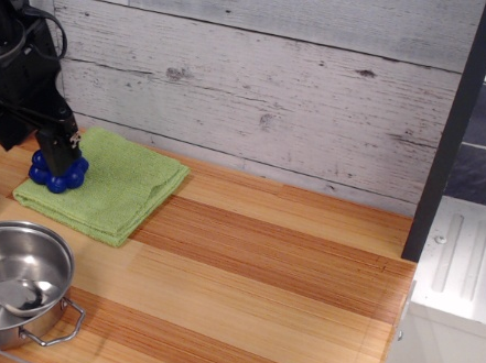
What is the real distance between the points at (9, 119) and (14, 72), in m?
0.080
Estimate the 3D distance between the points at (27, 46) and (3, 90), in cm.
3.5
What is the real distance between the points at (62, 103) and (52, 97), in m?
0.010
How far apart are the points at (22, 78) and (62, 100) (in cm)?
3.0
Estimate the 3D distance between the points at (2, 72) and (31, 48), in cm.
2.6
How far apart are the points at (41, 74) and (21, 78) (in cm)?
1.9
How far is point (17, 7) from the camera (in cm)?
40.8
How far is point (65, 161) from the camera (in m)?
0.505
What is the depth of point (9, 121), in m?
0.518
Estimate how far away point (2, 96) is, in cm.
46.3
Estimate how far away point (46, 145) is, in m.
0.471
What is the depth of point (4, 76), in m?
0.438
